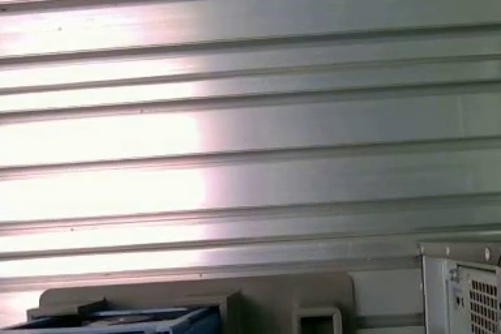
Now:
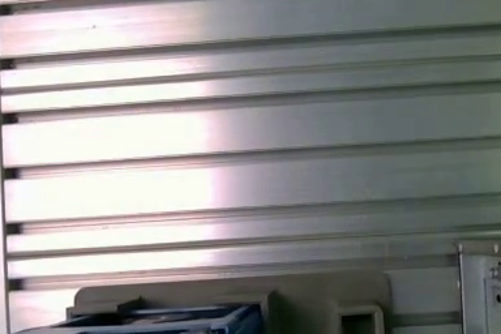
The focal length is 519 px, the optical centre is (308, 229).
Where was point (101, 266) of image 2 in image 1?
[66, 268]
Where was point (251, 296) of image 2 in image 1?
[212, 298]
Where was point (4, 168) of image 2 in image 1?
out of view
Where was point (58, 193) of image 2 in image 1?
[24, 195]
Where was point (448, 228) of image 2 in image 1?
[411, 230]
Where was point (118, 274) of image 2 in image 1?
[83, 276]
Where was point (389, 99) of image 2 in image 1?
[353, 101]
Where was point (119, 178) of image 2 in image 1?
[85, 180]
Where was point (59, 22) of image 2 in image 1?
[25, 25]
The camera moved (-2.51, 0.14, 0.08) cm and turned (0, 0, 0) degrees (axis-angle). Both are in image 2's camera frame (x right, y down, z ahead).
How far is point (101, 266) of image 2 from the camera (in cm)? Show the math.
Match in image 1: (66, 268)
Lens distortion: small
With the camera's turn undone = (66, 268) rotated by (0, 0, 0) degrees = (66, 268)
Shift in x = 66 − 101 = -35 px
Pixels from centre = 66 − 308 = -242 px
Depth = (focal length × move right − pixels from centre × move ahead) ÷ shift = (519 × (-2.51) − (-242) × 0.08) ÷ (-35) = (-1302.69 − (-19.36)) ÷ (-35) = -1283.33 ÷ (-35) = 36.7 cm
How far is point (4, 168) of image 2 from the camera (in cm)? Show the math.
Match in image 1: out of view, so can't triangulate
Depth by eye ≈ 36.9 cm
